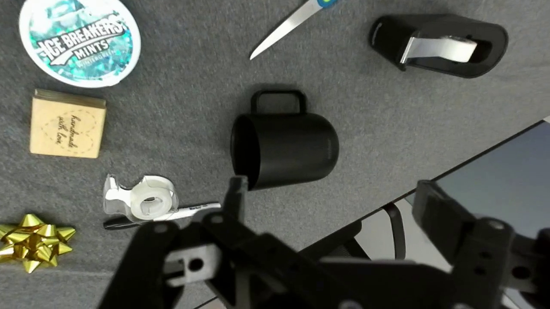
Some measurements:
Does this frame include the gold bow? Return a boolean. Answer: true
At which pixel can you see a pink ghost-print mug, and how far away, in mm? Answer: not in the image
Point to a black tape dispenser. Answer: (x=438, y=44)
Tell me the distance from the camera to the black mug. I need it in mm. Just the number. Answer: 319
